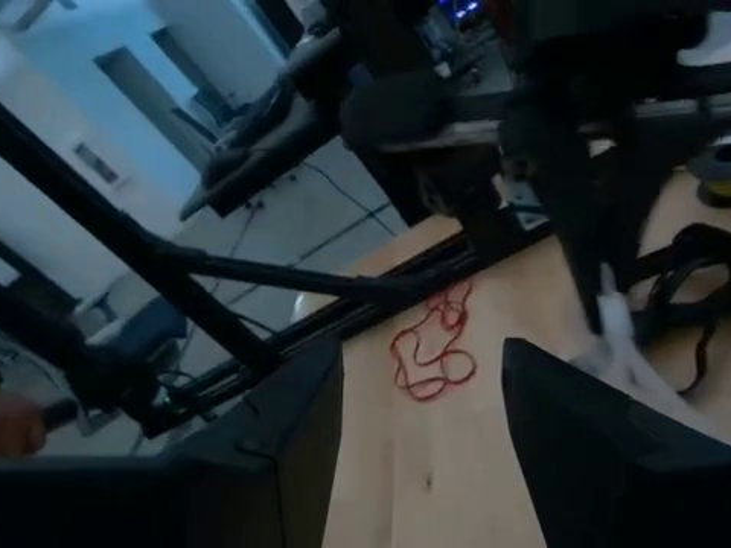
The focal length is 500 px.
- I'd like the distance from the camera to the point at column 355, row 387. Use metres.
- Roughly 0.57 m
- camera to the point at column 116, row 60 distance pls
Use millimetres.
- Roughly 4895 mm
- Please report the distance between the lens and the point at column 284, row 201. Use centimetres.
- Roughly 418 cm
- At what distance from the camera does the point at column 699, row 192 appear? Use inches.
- Roughly 18 in
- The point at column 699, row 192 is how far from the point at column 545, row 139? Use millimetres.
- Roughly 364 mm
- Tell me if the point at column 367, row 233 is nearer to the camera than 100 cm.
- No
